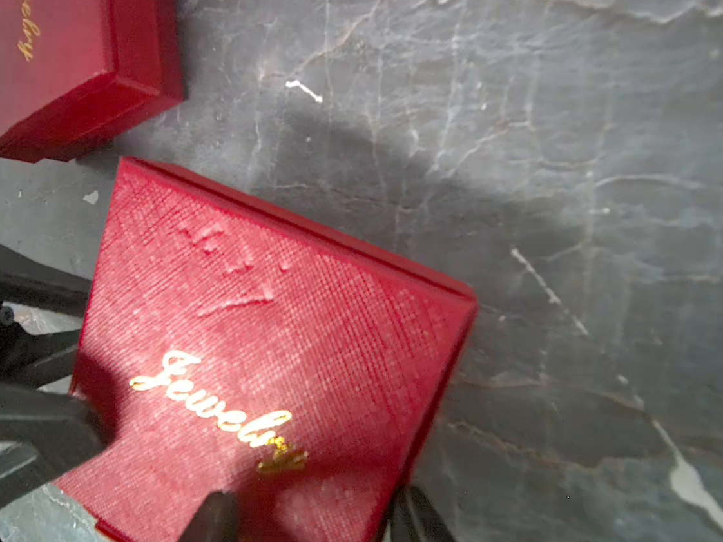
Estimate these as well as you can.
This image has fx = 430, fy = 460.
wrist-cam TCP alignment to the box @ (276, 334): 1 cm to the left / 3 cm up
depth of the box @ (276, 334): 9 cm
